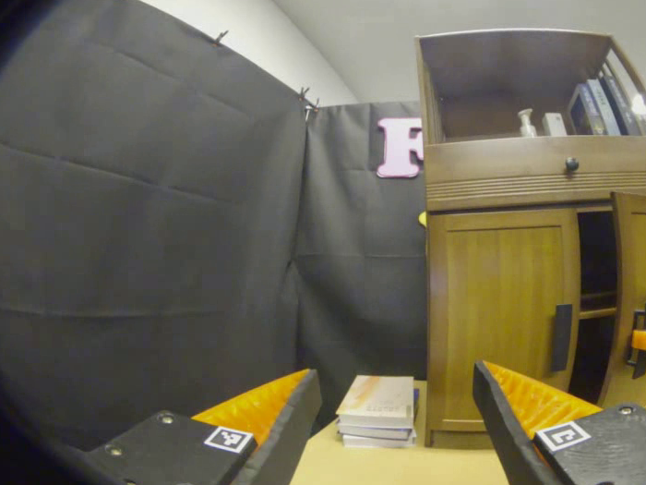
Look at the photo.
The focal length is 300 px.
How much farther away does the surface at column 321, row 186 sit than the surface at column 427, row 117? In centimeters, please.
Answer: About 64 cm
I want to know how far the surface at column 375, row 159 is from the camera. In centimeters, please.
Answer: About 121 cm
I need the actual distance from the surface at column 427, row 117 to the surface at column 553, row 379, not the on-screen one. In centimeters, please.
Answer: About 67 cm
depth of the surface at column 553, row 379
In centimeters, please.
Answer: About 35 cm
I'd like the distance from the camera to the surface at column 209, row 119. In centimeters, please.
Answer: About 93 cm
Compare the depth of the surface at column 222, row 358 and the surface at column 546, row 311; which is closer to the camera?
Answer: The surface at column 546, row 311
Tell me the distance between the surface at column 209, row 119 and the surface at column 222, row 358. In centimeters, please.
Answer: About 91 cm
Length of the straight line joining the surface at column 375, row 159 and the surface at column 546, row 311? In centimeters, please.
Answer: About 101 cm
